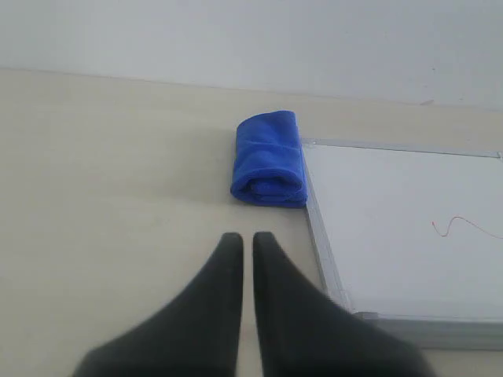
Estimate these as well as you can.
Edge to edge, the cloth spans 77 millimeters.
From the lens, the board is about 431 millimeters away.
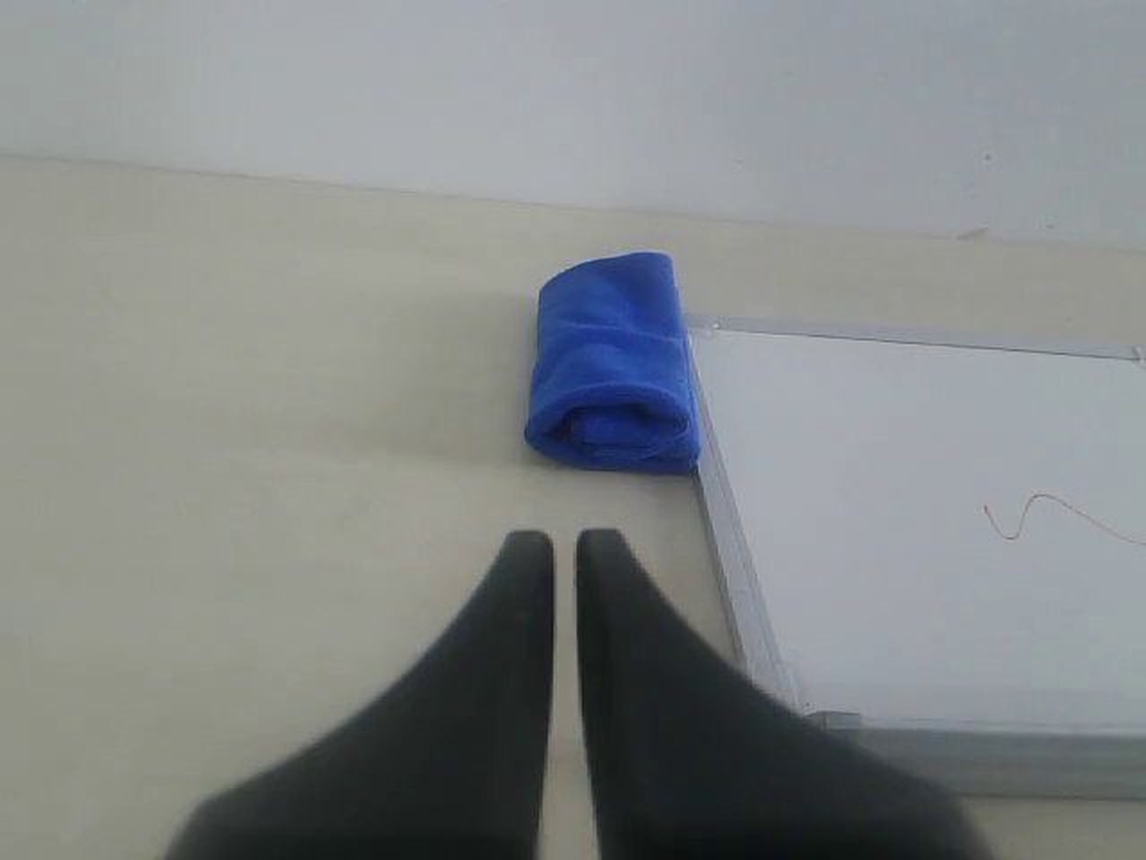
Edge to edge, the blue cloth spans 77 millimeters.
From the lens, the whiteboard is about 429 millimeters away.
